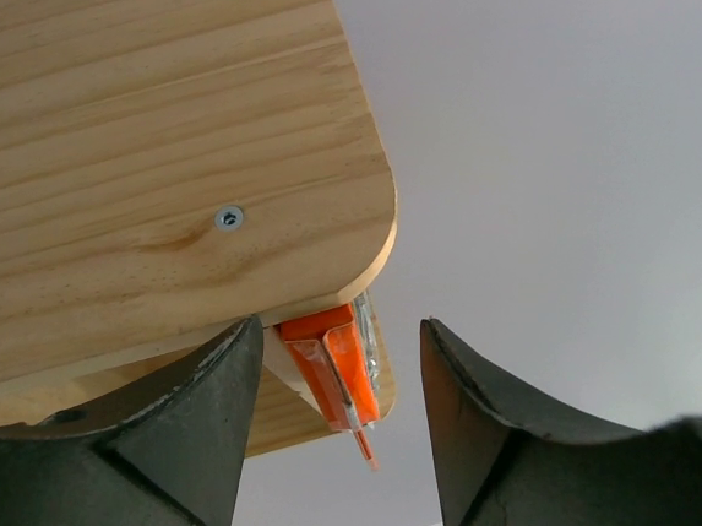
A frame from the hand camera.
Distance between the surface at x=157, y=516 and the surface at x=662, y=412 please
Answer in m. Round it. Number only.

1.05

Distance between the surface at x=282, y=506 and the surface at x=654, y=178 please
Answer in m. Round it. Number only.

0.81

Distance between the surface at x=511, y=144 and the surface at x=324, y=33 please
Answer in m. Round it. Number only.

0.38

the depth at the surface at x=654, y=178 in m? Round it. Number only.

0.57

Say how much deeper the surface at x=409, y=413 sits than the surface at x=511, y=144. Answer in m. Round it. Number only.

0.27

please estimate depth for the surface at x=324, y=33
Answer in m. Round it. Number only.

0.20

